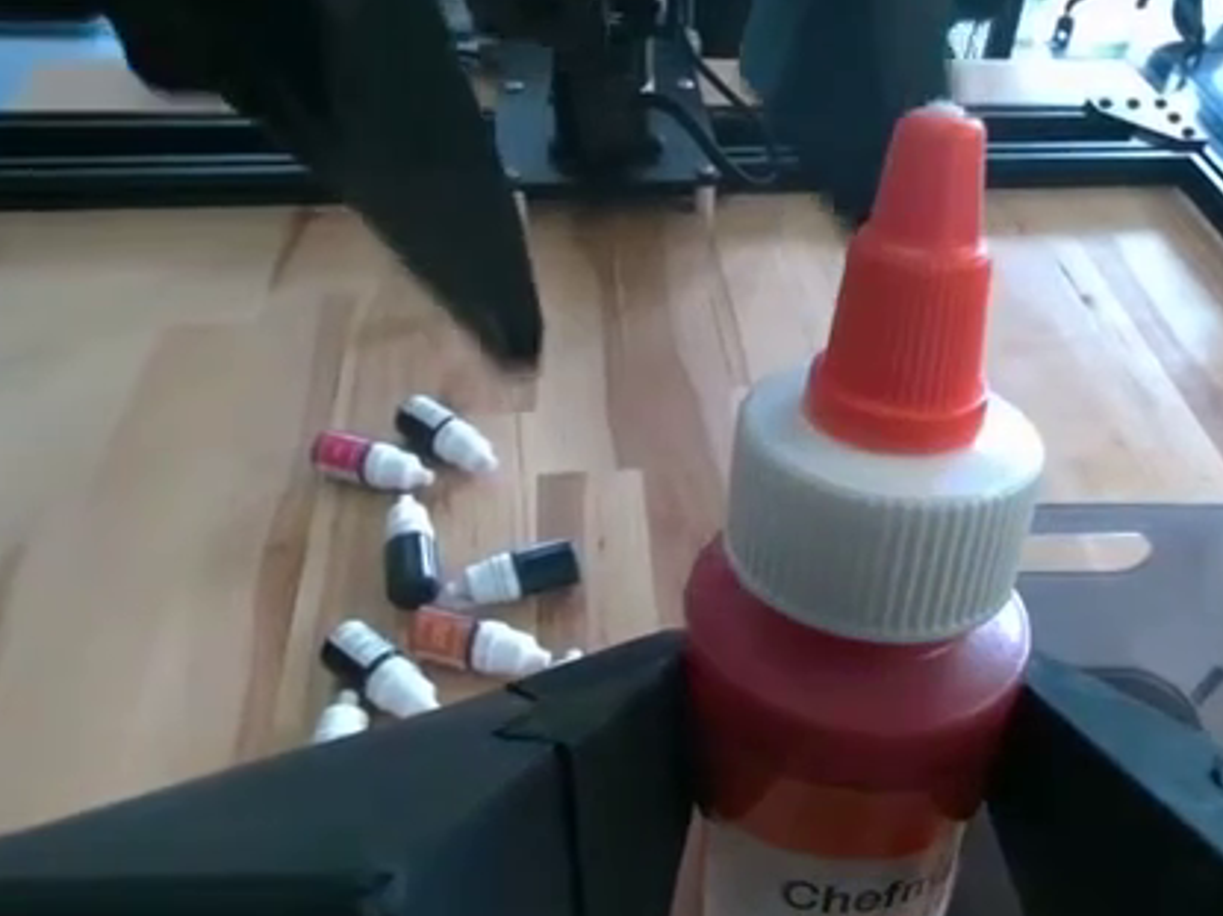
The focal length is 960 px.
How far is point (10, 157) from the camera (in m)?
0.51
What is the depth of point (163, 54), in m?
0.12
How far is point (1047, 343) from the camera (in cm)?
48.9
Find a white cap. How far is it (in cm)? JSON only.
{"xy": [873, 537], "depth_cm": 7.3}
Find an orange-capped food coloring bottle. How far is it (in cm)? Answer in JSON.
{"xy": [853, 608], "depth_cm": 7.7}
